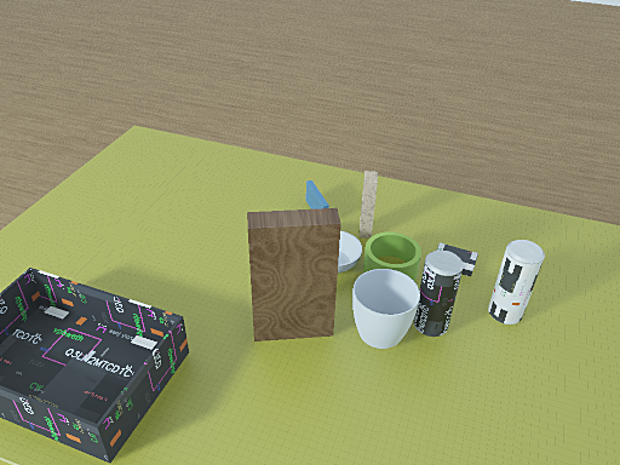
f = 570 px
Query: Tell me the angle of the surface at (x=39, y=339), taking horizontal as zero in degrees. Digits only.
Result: 0
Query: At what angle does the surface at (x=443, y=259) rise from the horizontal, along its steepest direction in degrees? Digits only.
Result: 0
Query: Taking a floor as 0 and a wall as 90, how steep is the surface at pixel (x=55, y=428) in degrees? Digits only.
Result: 90
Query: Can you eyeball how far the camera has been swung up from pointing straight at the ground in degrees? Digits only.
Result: 52
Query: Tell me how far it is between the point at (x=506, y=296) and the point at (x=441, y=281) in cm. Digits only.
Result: 13
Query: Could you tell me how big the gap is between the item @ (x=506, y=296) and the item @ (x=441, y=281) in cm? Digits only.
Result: 7
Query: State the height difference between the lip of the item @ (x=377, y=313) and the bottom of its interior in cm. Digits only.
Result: 8
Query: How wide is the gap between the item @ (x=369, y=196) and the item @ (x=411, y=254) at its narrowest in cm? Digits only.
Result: 4
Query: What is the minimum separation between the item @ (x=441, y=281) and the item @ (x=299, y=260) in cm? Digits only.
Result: 13
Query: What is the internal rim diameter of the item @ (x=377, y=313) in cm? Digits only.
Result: 9
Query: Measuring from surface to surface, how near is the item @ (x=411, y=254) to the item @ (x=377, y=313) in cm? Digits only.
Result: 5
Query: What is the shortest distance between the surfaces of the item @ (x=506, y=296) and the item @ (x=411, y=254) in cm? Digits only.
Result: 12
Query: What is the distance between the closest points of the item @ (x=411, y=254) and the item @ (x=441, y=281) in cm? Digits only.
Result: 6
